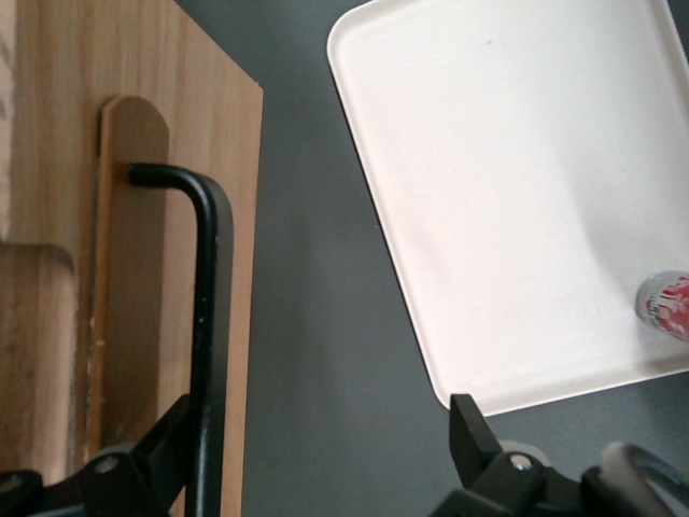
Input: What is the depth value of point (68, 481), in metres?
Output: 0.098 metres.
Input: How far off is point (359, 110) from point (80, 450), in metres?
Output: 0.340 metres.
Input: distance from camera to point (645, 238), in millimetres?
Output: 345 millimetres.
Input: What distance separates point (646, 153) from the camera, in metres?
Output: 0.342 metres.
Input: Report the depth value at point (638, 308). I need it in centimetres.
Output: 34.3 centimetres.
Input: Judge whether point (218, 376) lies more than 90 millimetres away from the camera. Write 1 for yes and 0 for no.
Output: 1
